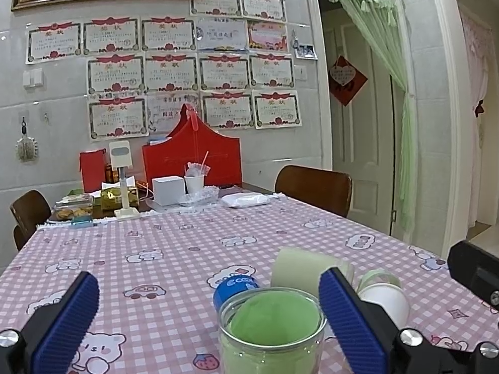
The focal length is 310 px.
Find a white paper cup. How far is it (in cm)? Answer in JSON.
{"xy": [385, 294], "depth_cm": 28.4}
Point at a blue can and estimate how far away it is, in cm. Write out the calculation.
Pixel: (231, 285)
Endpoints: (213, 300), (251, 276)
Apparent size = √((251 − 213)² + (300 − 276)²) = 45 px
Real size ≈ 5.6 cm
Distance from the camera = focal length × real size / apparent size = 310 × 5.6 / 45 = 38.6 cm
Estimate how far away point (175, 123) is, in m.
1.471
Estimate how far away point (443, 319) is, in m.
0.297
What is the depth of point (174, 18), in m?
1.378
